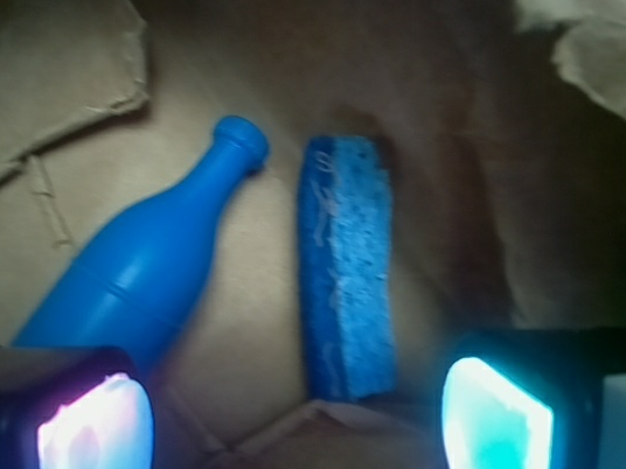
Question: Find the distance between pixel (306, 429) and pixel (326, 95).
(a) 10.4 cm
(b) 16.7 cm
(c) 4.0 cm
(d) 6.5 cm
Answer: (a)

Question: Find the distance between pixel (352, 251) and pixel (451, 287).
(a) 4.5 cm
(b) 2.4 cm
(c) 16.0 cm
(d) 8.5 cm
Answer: (a)

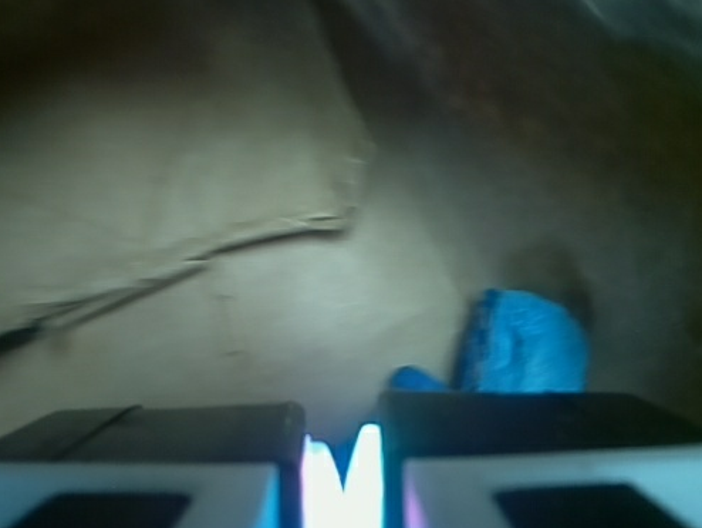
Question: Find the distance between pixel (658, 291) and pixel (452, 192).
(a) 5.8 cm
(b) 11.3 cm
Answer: (a)

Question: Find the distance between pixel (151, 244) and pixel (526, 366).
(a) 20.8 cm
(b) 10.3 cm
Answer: (b)

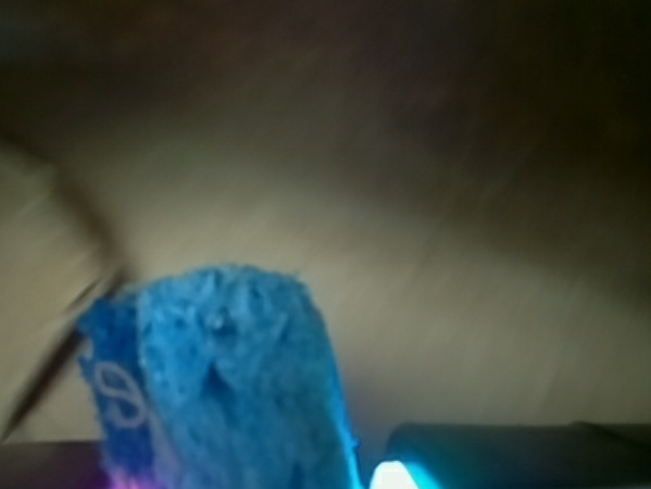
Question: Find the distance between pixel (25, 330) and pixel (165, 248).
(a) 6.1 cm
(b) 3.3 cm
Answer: (b)

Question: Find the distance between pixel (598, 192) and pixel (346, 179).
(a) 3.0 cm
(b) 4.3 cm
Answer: (b)

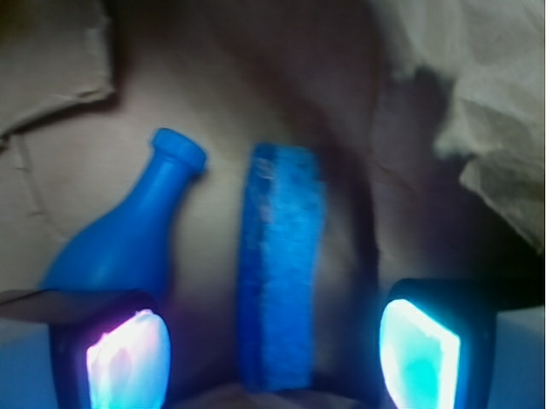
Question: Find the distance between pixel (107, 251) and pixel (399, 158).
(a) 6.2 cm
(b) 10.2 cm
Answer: (b)

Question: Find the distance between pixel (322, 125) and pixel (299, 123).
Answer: 0.9 cm

